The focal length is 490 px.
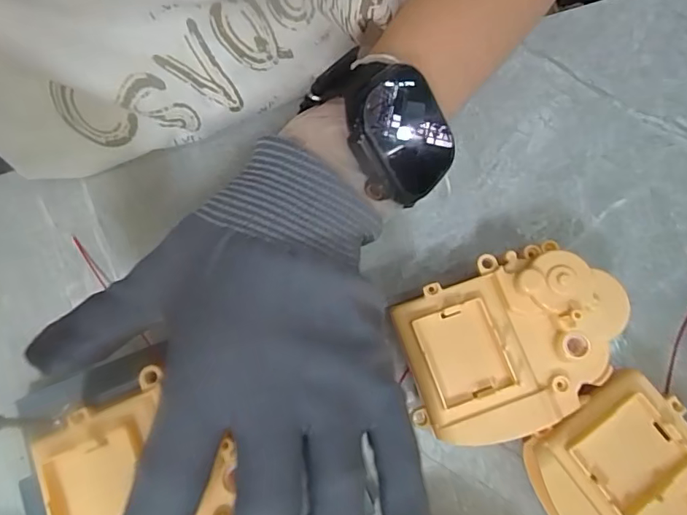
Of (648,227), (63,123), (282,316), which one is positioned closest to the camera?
(282,316)

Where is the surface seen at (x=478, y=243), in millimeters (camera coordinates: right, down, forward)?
(71, -8, 259)

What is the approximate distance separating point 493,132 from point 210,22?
159mm

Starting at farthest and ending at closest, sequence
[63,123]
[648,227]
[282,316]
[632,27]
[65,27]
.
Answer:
[632,27], [648,227], [63,123], [65,27], [282,316]

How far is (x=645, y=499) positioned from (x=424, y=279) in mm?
129

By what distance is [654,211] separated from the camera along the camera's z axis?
261 millimetres

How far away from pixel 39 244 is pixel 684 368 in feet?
1.108

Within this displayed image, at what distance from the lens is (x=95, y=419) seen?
187 millimetres

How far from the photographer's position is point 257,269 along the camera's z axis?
162 mm

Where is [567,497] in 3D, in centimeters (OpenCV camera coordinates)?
(9.1, 9.7, 20.2)

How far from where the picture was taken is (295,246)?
172mm

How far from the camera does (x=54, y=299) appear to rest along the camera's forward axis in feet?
0.840

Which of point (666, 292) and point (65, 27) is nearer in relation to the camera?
point (65, 27)

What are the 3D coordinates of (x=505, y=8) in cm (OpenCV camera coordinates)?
(7.5, -11.5, 22.4)

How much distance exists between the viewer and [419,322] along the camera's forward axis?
0.718ft

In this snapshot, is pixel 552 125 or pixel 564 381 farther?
pixel 552 125

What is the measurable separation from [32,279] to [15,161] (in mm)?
62

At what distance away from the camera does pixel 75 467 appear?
0.598ft

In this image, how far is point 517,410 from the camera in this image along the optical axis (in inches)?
8.39

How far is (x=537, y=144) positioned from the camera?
27.0 cm

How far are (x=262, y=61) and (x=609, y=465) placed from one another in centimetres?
24.8

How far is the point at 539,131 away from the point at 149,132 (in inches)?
8.20

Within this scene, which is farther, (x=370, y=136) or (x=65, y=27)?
(x=65, y=27)
